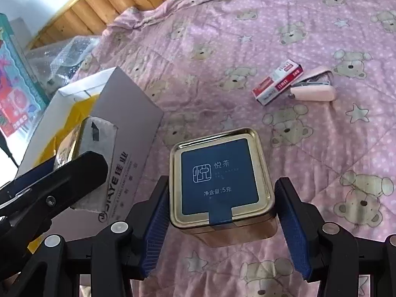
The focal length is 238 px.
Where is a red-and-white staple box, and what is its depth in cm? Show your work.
Pixel: (277, 87)
Opposite edges: (256, 100), (298, 63)
Apparent size = sqrt((298 - 256)^2 + (100 - 63)^2) = 56 px
Actual size ≈ 7.1 cm
Distance from the camera = focal length * actual size / apparent size = 238 * 7.1 / 56 = 30.2 cm
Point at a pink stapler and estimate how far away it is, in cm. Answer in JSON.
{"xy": [314, 91], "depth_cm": 27.7}
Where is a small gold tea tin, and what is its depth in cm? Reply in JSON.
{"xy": [220, 181], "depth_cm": 10.5}
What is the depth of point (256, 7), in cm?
45.9
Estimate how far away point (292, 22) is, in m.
0.39
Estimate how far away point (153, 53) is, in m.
0.53
